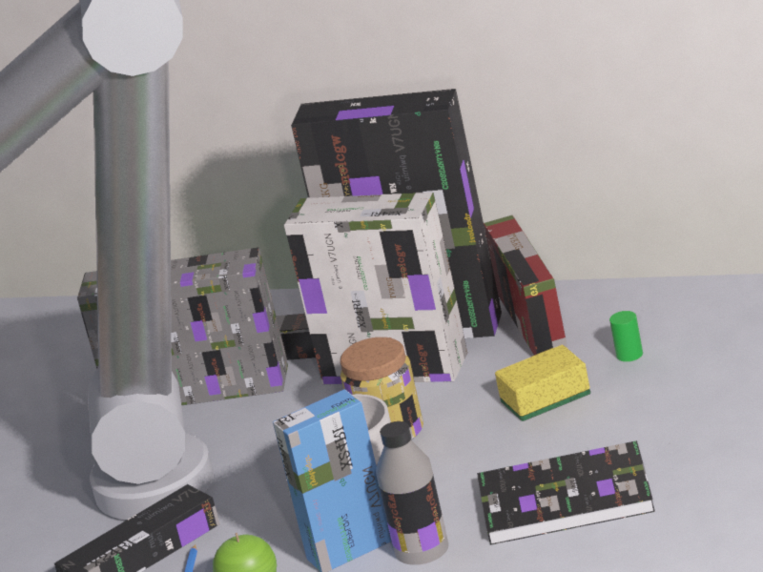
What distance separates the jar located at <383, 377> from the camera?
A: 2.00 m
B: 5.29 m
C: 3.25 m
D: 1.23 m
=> C
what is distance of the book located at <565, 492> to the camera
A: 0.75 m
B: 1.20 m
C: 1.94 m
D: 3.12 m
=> D
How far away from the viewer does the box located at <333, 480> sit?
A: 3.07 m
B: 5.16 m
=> A
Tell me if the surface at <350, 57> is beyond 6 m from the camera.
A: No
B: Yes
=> A
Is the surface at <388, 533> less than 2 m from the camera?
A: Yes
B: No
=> B
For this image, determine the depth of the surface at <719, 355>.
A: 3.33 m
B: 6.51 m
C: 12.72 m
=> A
